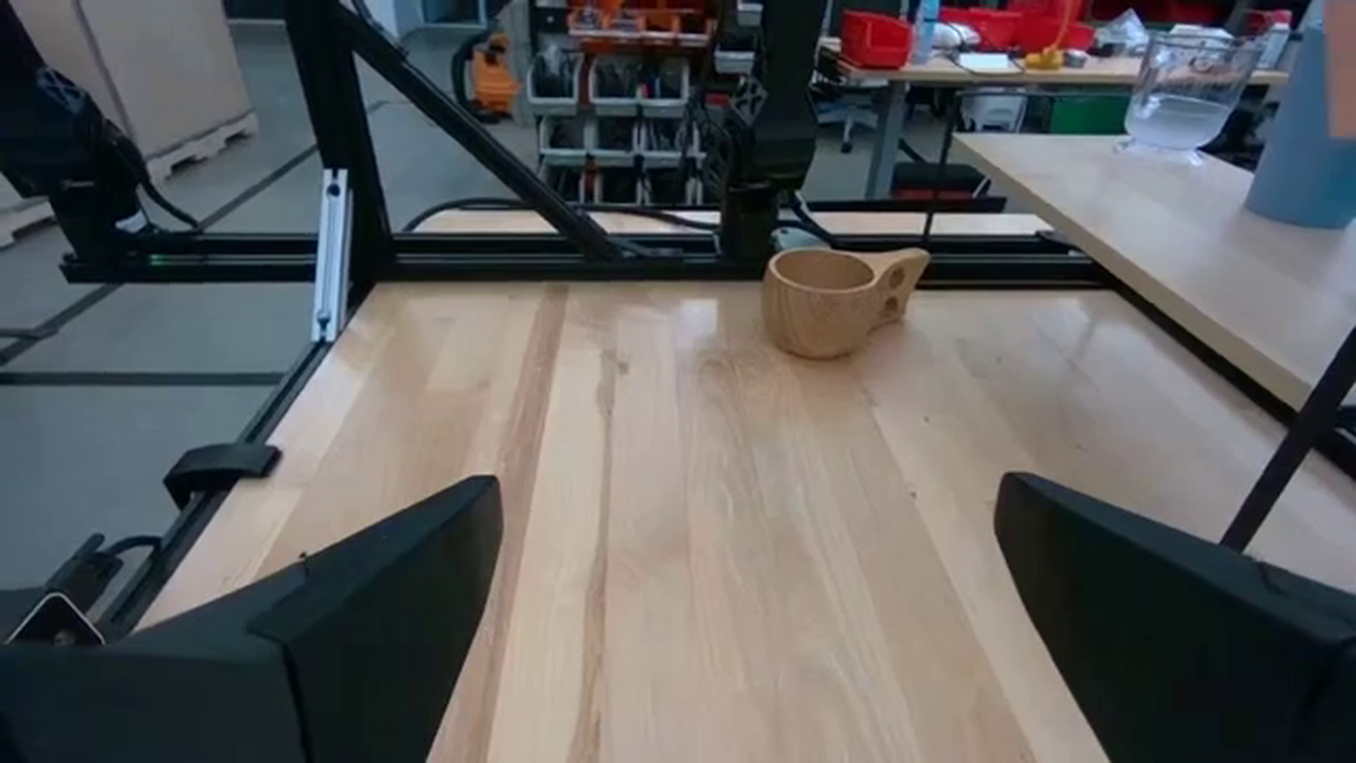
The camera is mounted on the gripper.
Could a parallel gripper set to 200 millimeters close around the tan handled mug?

yes

